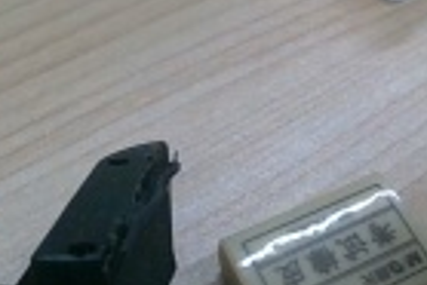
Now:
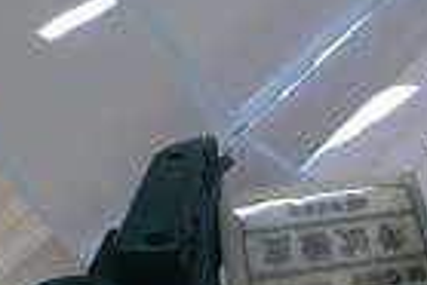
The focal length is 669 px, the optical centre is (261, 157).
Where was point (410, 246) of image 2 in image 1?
moved
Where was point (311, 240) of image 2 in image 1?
moved
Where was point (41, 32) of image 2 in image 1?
out of view
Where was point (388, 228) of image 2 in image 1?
moved
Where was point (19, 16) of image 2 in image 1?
out of view
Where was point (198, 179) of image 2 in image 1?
on the gripper
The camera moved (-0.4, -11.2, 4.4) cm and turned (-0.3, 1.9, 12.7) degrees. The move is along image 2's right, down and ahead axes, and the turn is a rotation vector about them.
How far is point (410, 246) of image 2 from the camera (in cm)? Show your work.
In image 1: it moved, so can't triangulate
Depth: about 9.3 cm
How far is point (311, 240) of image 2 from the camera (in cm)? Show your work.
In image 1: it moved, so can't triangulate
Depth: about 9.2 cm
